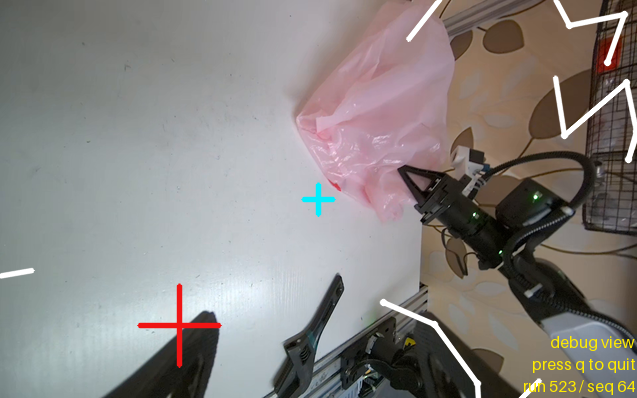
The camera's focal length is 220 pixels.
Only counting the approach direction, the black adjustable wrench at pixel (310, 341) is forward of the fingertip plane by 16.2 centimeters.
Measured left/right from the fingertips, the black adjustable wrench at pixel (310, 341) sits 1.2 centimeters to the left.
